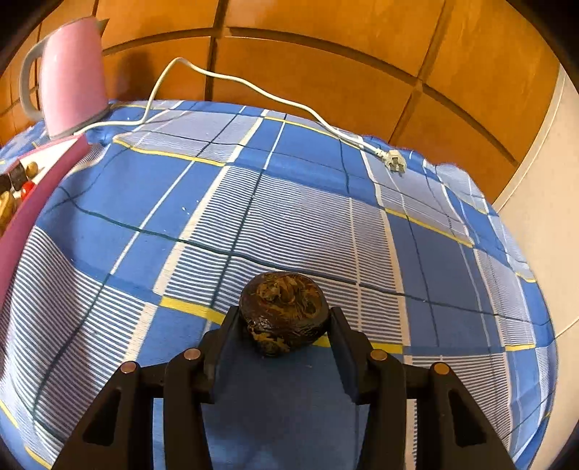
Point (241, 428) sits 0.084 m from the camera.
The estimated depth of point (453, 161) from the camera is 0.367 m.
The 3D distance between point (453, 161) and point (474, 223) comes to 0.179 m.
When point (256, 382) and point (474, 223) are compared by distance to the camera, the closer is point (256, 382).
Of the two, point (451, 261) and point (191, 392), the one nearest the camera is point (191, 392).
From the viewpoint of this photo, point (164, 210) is 0.162 m away.
